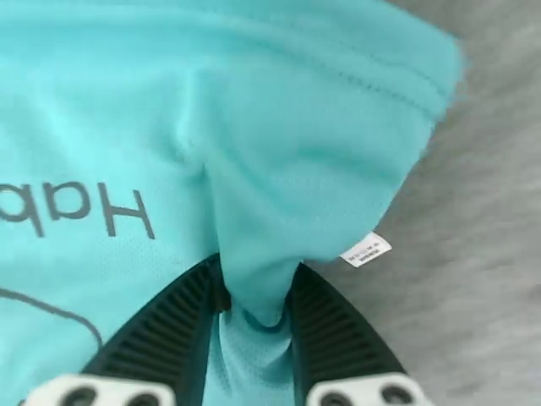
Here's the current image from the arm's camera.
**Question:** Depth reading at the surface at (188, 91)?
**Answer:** 11.9 centimetres

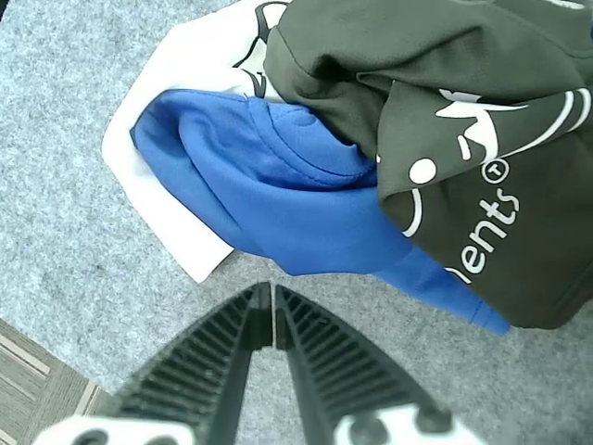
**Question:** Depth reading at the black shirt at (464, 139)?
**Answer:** 16.5 centimetres

